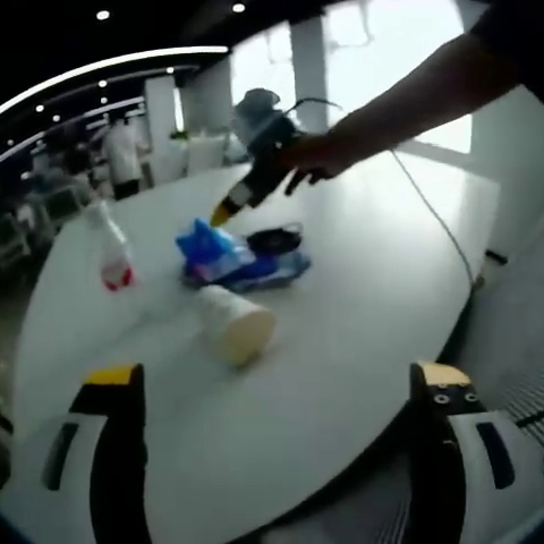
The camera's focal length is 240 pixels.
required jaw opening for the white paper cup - 8.2 cm
